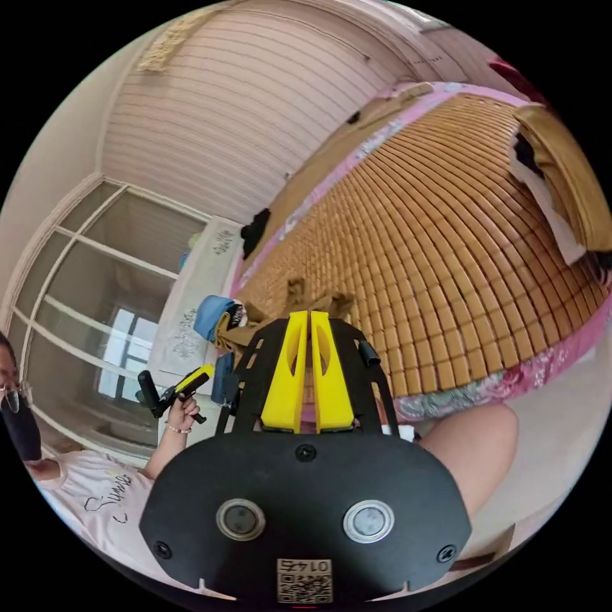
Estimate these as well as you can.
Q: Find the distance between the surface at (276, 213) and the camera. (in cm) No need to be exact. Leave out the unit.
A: 130
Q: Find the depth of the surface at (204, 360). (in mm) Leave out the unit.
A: 1222
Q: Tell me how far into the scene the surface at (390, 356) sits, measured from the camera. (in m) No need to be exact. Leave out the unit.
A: 0.27
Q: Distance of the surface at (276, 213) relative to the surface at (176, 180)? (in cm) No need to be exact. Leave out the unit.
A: 128
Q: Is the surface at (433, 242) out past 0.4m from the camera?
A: no
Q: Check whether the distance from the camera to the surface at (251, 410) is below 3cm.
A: no
